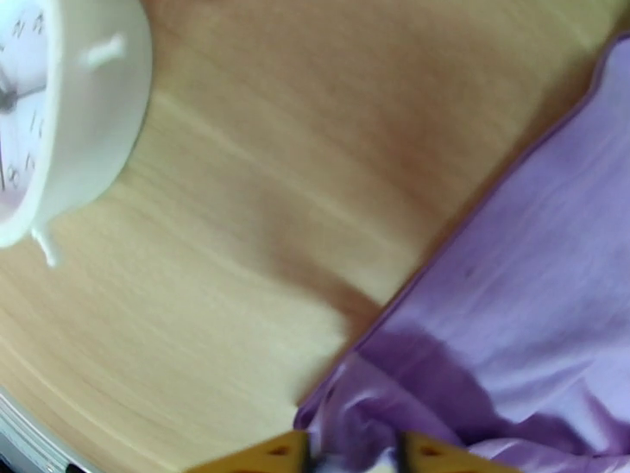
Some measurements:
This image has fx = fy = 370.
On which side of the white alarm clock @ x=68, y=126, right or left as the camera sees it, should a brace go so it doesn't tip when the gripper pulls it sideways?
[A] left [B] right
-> B
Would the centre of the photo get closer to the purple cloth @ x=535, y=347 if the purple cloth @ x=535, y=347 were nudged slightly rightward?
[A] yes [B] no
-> B
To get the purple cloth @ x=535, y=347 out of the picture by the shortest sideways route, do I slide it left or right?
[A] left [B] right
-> B
